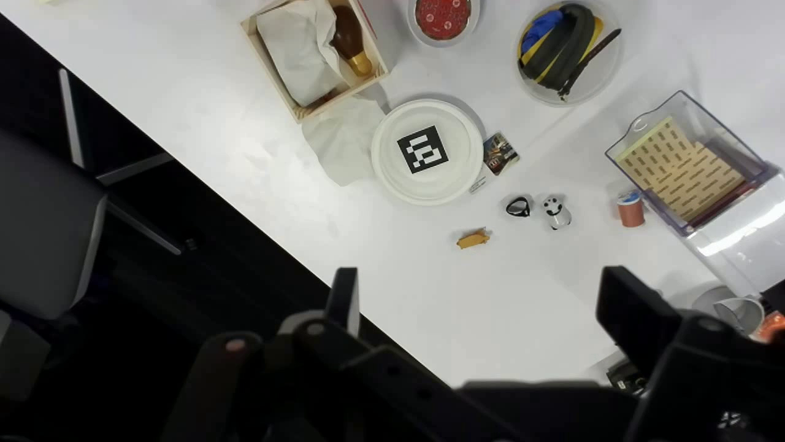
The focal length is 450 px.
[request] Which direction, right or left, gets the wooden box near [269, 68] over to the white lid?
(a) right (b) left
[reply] (a)
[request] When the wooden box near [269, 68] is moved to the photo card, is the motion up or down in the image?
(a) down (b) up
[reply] (a)
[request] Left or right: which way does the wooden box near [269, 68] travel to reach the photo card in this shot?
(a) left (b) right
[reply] (b)
